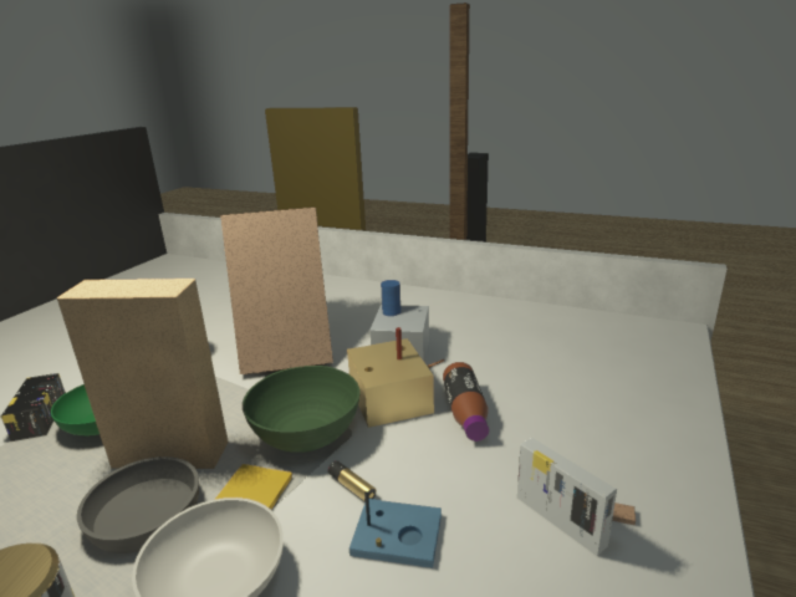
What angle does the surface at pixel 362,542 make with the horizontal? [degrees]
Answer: 1 deg.
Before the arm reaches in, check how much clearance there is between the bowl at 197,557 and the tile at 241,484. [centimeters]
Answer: 2 centimetres.
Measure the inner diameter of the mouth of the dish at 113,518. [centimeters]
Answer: 11 centimetres.
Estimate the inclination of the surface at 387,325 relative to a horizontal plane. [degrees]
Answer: 2 deg.
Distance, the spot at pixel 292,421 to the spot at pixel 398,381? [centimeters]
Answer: 16 centimetres.
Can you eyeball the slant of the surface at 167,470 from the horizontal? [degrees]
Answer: 74 deg.
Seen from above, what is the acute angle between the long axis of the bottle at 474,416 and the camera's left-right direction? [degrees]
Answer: 86 deg.
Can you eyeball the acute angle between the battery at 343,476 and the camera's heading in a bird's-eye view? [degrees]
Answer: 44 deg.
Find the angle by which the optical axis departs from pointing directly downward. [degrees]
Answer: 66 deg.
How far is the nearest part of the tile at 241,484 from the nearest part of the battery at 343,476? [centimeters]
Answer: 4 centimetres.
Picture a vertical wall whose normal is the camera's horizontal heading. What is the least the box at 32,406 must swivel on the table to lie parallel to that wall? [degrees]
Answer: 75 deg.
